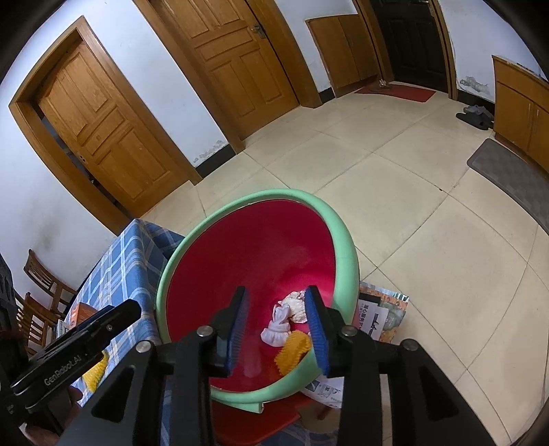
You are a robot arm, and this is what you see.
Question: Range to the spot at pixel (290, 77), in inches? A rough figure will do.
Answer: 64

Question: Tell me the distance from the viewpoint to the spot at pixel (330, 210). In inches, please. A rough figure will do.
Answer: 7

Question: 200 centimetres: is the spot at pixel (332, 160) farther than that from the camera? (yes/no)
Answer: No.

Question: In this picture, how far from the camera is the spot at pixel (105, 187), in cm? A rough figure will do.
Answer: 155

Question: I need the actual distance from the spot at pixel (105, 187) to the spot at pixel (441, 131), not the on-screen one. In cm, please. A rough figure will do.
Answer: 285

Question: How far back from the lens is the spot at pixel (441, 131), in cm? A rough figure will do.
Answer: 91

